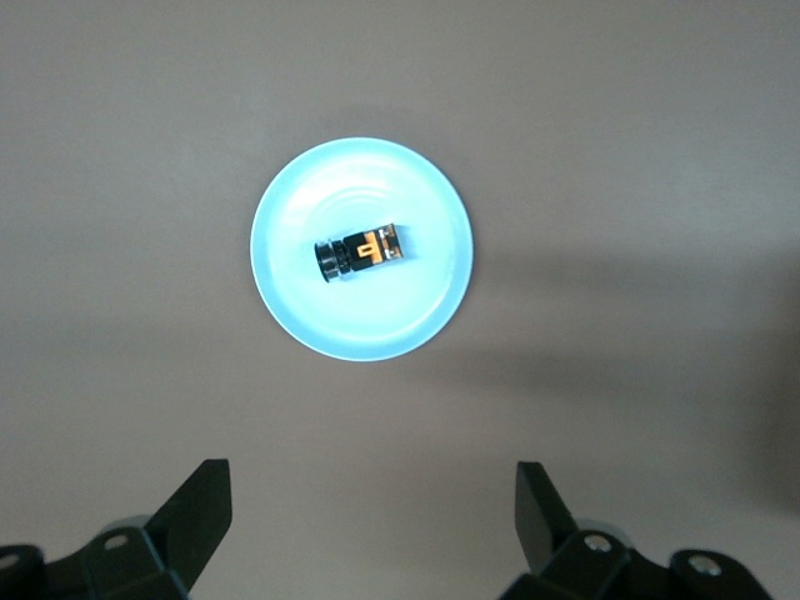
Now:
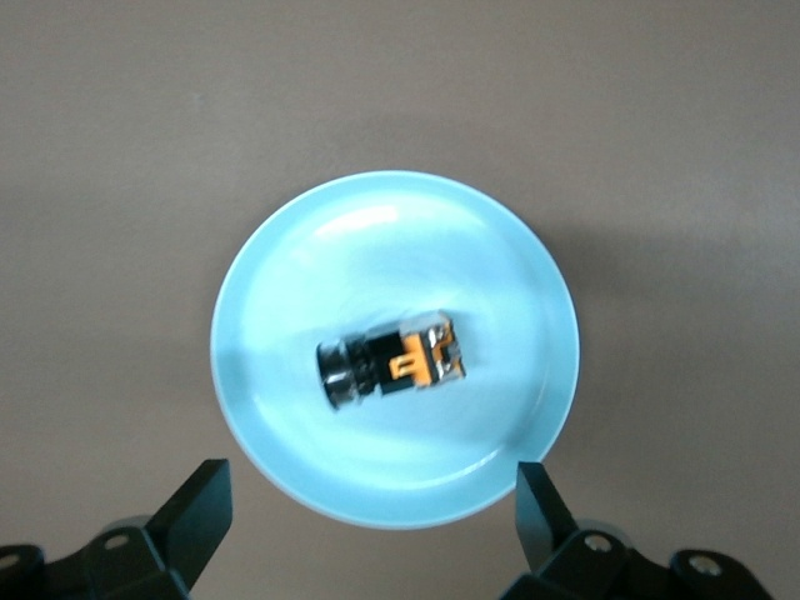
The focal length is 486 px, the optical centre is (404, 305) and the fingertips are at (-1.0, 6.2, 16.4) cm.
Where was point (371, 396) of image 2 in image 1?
[348, 273]
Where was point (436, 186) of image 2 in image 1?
[385, 147]
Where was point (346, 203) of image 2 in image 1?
[331, 158]
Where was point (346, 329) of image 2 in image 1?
[332, 237]
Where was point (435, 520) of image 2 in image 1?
[393, 355]
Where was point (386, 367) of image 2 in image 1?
[355, 251]
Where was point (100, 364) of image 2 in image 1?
[177, 270]
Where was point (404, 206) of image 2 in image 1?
[366, 160]
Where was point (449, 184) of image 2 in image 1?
[392, 145]
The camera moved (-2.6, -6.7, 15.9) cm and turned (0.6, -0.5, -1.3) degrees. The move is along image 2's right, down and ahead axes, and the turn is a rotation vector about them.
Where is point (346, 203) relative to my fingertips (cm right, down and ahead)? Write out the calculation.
Same point in image 1: (331, 158)
Lens distortion: small
Corrected for the turn = (331, 158) rotated by (-0.6, 0.5, 1.3) degrees = (339, 162)
Parallax in y = 162 - 203 = -41 px
Pixels from centre = 162 - 305 = -143 px
Depth = (focal length * move down - pixels from centre * move ahead) / parallax = (486 * (-6.7) - (-143) * 15.9) / (-41) = (-3256.2 - (-2273.7)) / (-41) = -982.5 / (-41) = 24.0 cm
Right of the camera = (x - centre x) * depth / focal length = (346 - 404) * 24.0 / 486 = -2.9 cm
Down from the camera = (y - centre y) * depth / focal length = (203 - 305) * 24.0 / 486 = -5.0 cm
Offset = (right, down, depth) - fingertips = (-2.9, -5.0, 24.0) - (-1.0, 6.2, 16.4) = (-1.9, -11.2, 7.6) cm
Is that point where the fingertips would close? no
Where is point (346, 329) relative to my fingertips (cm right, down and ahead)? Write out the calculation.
Same point in image 1: (332, 237)
Lens distortion: small
Corrected for the turn = (332, 237) rotated by (-0.6, 0.5, 1.3) degrees = (338, 241)
Parallax in y = 241 - 329 = -88 px
Pixels from centre = 241 - 305 = -64 px
Depth = (focal length * move down - pixels from centre * move ahead) / parallax = (486 * (-6.7) - (-64) * 15.9) / (-88) = (-3256.2 - (-1017.6)) / (-88) = -2238.6 / (-88) = 25.4 cm
Right of the camera = (x - centre x) * depth / focal length = (346 - 404) * 25.4 / 486 = -3.0 cm
Down from the camera = (y - centre y) * depth / focal length = (329 - 305) * 25.4 / 486 = 1.3 cm
Offset = (right, down, depth) - fingertips = (-3.0, 1.3, 25.4) - (-1.0, 6.2, 16.4) = (-2.0, -4.9, 9.0) cm
Is that point where the fingertips would close? no
